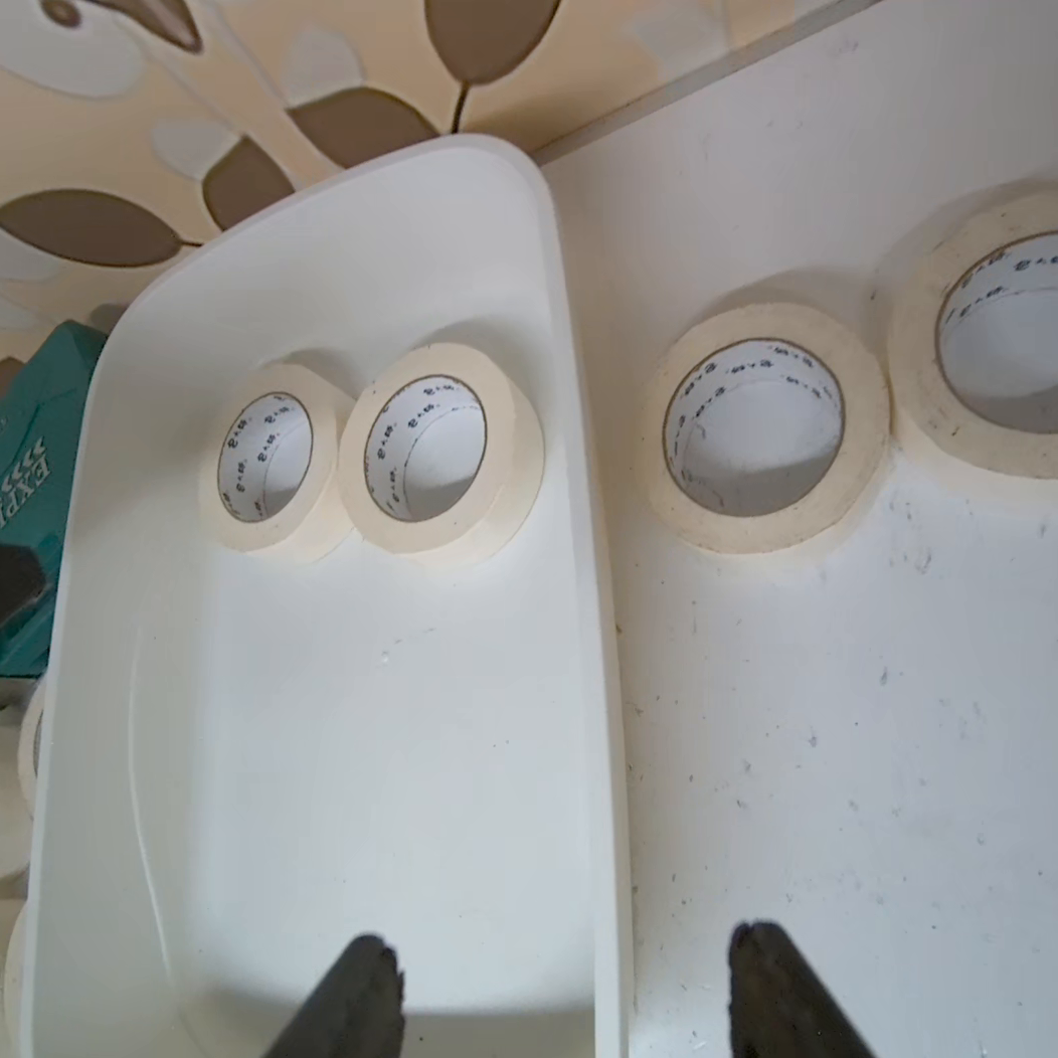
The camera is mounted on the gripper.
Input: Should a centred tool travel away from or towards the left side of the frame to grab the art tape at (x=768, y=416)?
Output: away from
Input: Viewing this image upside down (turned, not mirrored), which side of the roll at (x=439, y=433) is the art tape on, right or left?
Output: left
